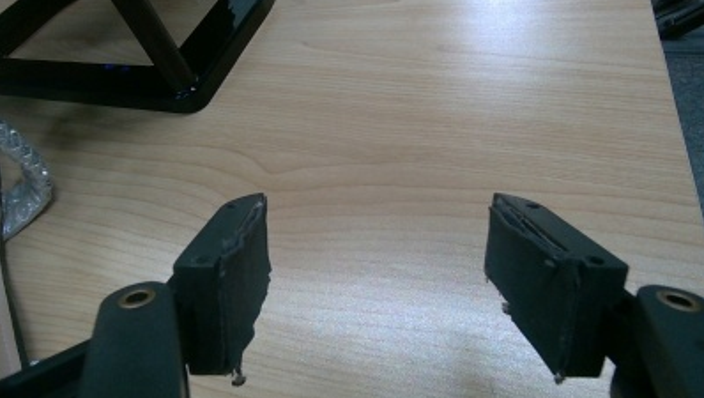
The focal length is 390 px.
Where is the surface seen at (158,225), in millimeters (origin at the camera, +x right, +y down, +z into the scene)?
(-102, 14, 198)

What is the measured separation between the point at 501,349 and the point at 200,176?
17.1 cm

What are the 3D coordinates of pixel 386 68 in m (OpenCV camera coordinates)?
(0.021, -0.081, 0.237)

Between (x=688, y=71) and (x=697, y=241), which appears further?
(x=688, y=71)

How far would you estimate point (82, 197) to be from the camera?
0.218 meters

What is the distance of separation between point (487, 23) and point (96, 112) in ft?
0.878

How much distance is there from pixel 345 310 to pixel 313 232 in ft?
0.134

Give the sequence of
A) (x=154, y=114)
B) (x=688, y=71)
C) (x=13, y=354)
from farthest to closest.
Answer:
(x=688, y=71) → (x=154, y=114) → (x=13, y=354)

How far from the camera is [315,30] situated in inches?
10.62

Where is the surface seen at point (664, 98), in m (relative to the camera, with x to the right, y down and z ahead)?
(0.156, -0.050, 0.194)

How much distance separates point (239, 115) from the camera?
0.768 ft

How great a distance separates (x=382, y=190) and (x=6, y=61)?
32.2 centimetres

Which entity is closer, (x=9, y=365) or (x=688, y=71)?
(x=9, y=365)

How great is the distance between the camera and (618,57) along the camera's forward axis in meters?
0.212

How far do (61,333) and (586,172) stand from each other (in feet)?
0.833

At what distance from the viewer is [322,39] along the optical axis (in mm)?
263

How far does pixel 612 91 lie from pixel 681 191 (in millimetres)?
63

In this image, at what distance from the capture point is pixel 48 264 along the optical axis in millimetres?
196

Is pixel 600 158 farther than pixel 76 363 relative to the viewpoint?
Yes

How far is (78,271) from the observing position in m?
0.190

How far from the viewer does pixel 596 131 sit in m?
0.189

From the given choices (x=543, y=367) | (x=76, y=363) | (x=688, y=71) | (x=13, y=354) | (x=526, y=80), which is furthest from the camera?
(x=688, y=71)

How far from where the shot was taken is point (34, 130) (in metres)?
0.259
